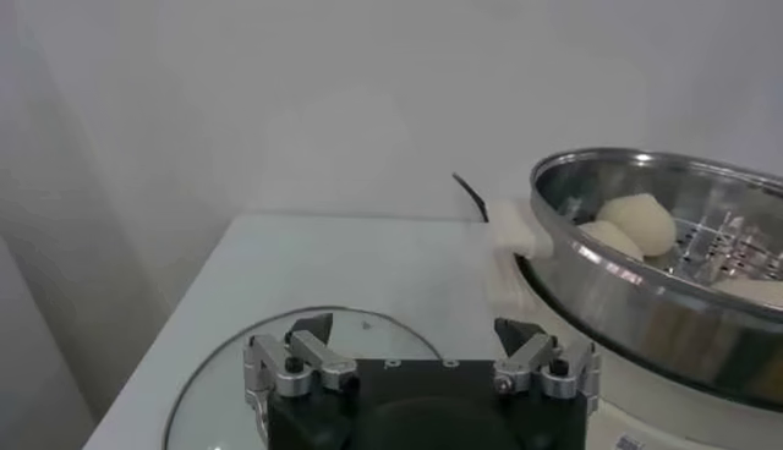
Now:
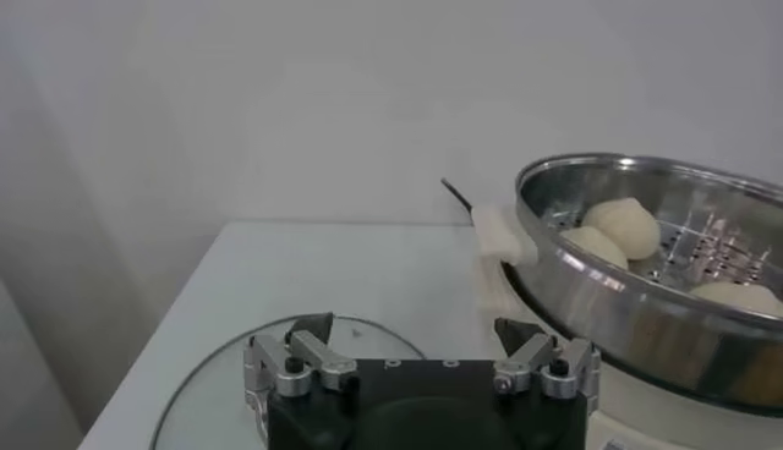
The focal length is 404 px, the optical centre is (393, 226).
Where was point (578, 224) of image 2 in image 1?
[592, 219]
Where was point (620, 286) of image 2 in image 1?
[638, 279]
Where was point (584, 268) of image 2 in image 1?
[600, 261]
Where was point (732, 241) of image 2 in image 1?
[749, 239]
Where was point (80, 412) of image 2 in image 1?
[93, 402]
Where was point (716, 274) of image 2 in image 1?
[732, 272]
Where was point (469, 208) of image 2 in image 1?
[481, 204]
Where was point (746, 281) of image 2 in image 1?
[765, 279]
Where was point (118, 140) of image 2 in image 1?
[132, 131]
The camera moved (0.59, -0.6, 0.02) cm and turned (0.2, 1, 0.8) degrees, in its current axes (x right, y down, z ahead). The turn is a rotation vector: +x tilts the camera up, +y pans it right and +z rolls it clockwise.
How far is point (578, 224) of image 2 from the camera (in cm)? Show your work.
Match in image 1: (592, 219)
Lens distortion: small
Without the rotation = (592, 219) rotated by (-0.2, -1, -0.8) degrees = (583, 218)
Parallax in y = 218 - 224 = -6 px, too small to triangulate
Estimated depth: about 45.4 cm
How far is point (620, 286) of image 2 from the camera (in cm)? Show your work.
Match in image 1: (638, 279)
Lens distortion: small
Without the rotation = (638, 279) rotated by (-0.2, -1, -0.8) degrees = (629, 277)
Parallax in x = 629 - 620 = 9 px, too small to triangulate
Estimated depth: about 26.3 cm
